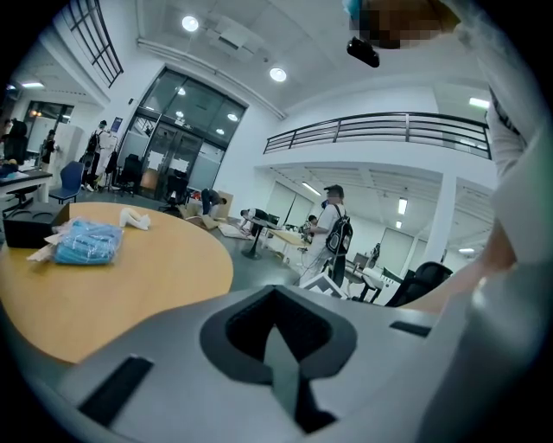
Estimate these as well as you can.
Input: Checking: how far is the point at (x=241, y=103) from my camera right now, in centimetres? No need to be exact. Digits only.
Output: 351
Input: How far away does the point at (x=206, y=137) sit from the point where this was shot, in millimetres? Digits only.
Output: 3408
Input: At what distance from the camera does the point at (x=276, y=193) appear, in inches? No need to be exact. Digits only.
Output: 221
